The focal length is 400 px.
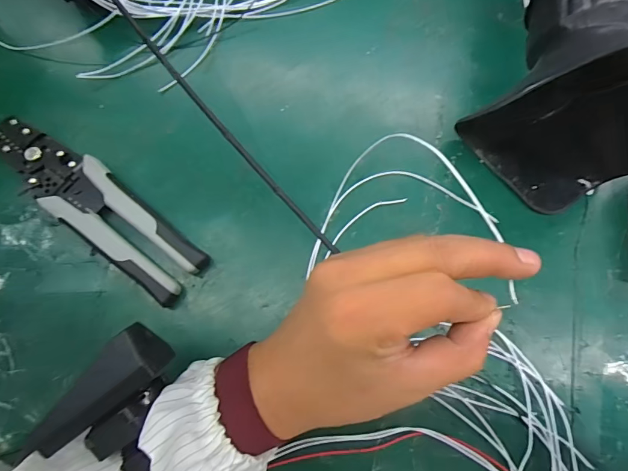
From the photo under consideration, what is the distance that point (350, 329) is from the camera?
16.0cm

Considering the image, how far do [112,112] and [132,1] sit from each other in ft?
0.318

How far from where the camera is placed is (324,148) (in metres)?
0.331

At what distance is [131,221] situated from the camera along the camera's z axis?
304 mm

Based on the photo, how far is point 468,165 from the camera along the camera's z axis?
32.5 centimetres

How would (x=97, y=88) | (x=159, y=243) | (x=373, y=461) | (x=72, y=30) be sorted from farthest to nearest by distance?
(x=72, y=30), (x=97, y=88), (x=159, y=243), (x=373, y=461)

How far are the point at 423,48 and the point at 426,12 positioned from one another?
4.4cm

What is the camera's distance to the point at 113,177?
0.315m

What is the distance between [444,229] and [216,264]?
0.179 metres

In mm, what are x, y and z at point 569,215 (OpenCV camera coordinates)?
(204, -17, 313)

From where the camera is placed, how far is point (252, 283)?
301 millimetres

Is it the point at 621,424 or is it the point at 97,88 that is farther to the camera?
the point at 97,88

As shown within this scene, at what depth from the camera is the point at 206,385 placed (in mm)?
215

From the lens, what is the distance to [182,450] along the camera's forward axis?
194 millimetres

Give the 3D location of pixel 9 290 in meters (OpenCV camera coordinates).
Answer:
(-0.224, 0.040, 0.301)

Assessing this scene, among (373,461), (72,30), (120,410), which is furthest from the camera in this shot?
(72,30)

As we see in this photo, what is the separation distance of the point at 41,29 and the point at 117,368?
17.47 inches

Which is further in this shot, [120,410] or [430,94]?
[430,94]

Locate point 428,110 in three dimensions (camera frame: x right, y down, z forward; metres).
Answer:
(0.100, -0.109, 0.342)

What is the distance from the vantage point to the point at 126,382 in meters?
0.203

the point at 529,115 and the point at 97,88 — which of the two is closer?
the point at 529,115

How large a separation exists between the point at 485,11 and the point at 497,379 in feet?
1.057

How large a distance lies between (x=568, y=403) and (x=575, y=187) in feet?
0.533
